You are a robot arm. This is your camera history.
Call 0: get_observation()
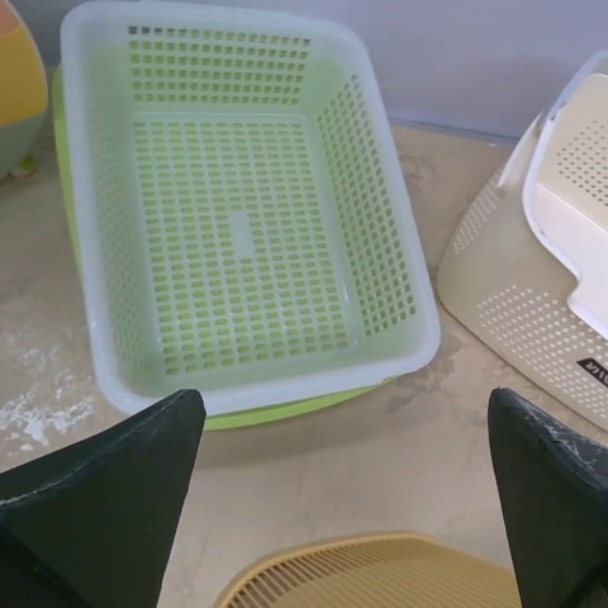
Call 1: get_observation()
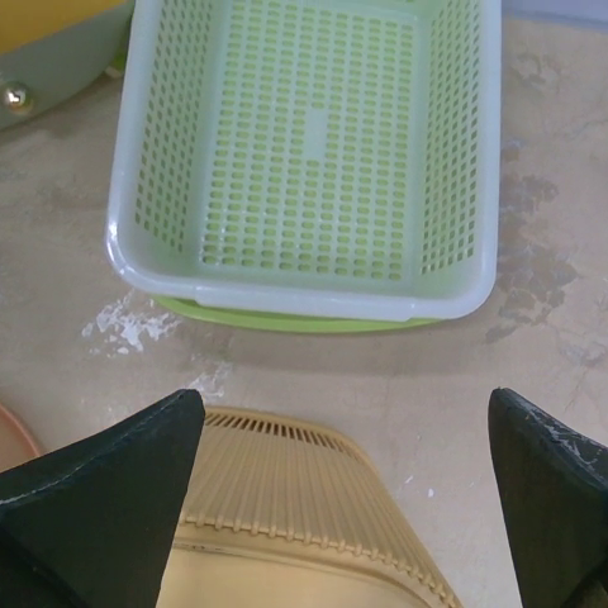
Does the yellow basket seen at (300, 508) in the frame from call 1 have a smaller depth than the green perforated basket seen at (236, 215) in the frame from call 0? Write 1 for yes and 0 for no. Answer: 1
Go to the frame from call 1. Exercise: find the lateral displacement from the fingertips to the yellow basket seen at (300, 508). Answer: 18 millimeters to the left
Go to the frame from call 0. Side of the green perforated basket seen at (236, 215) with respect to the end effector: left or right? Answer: Left
